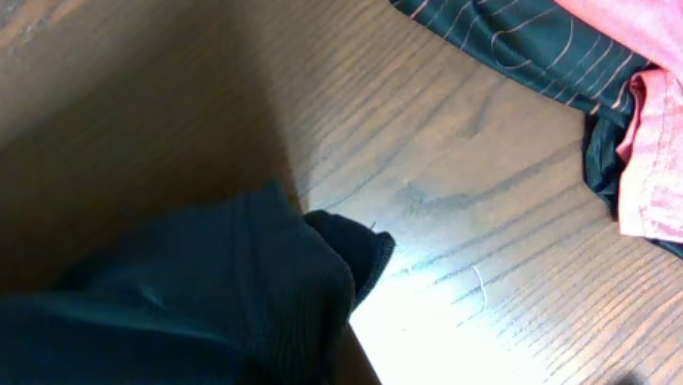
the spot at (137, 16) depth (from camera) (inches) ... 9
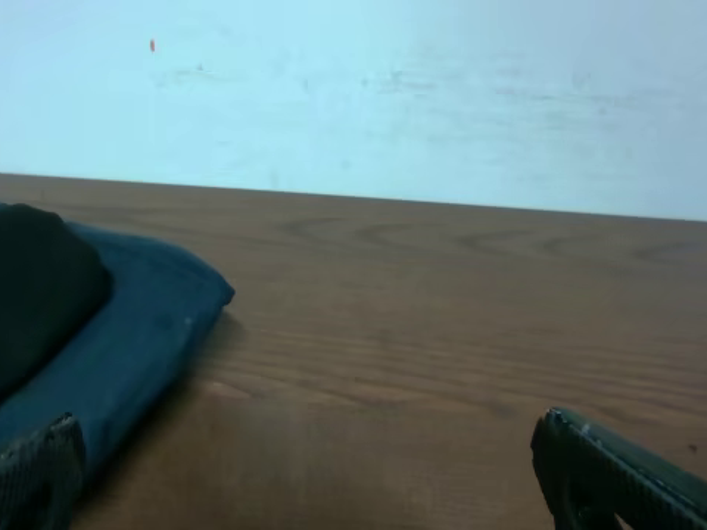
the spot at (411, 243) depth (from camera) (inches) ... 21
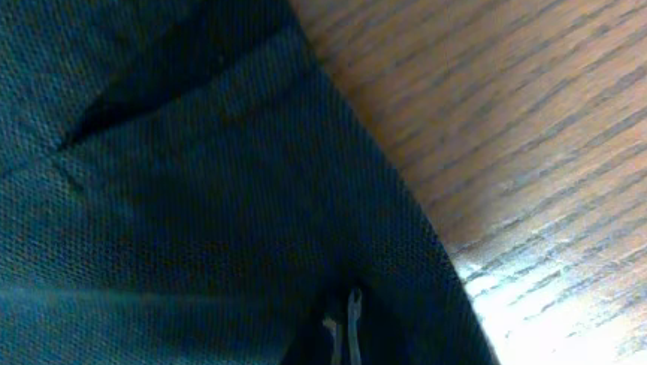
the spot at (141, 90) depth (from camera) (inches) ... 4
